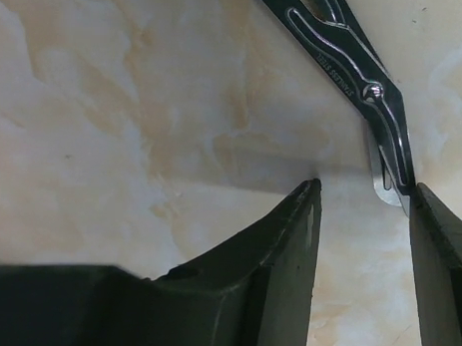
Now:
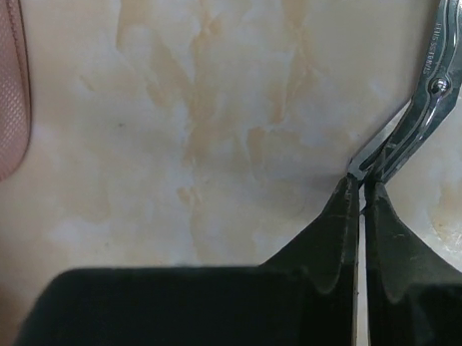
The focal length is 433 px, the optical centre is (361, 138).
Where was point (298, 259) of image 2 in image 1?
on the gripper
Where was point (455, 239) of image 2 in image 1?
hidden
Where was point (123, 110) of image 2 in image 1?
[65, 141]
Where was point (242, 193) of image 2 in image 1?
[221, 200]
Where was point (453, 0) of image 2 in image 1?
moved
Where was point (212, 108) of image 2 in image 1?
[166, 123]
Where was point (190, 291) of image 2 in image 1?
on the gripper
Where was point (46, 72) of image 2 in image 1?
out of view
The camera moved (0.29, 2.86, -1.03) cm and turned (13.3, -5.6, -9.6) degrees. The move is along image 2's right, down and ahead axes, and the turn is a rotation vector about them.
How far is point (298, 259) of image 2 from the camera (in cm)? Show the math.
Match in image 1: it moves with the camera, so can't triangulate
Depth ≈ 8.1 cm
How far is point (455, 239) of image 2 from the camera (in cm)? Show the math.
Match in image 1: hidden, so can't triangulate
Depth ≈ 15.5 cm
